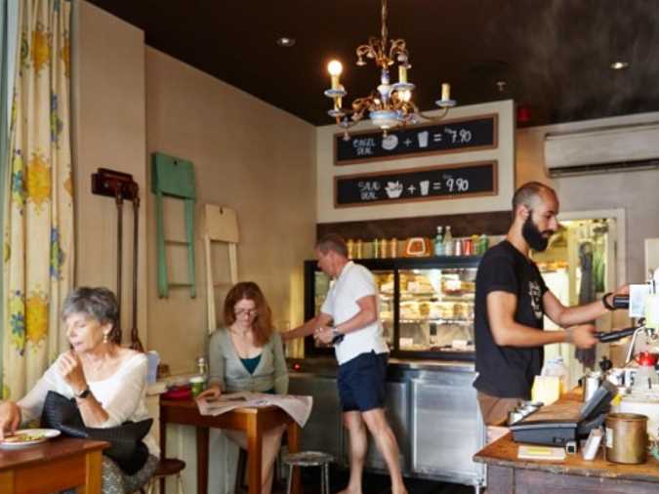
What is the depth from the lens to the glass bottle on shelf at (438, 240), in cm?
496.3
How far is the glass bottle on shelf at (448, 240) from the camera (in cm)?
492.2
